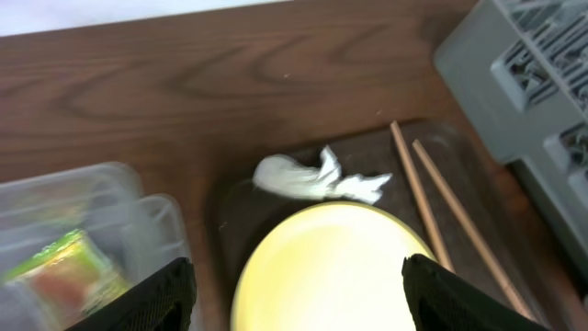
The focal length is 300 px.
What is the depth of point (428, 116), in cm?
35.6
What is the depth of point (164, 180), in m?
0.284
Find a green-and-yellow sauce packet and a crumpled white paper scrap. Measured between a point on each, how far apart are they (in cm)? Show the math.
Green-and-yellow sauce packet: at (64, 267), depth ~ 23.2 cm
Crumpled white paper scrap: at (317, 176), depth ~ 28.7 cm
Difference across the image ~ 21.4 cm
Depth difference = 28.7 - 23.2 = 5.5 cm
Total distance = sqrt(difference across the image**2 + depth difference**2) = sqrt(21.4**2 + 5.5**2) = 22.1 cm
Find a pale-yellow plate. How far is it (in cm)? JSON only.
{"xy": [331, 267], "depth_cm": 27.3}
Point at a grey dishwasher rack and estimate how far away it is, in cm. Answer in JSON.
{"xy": [524, 64], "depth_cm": 29.0}
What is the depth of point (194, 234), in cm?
26.7
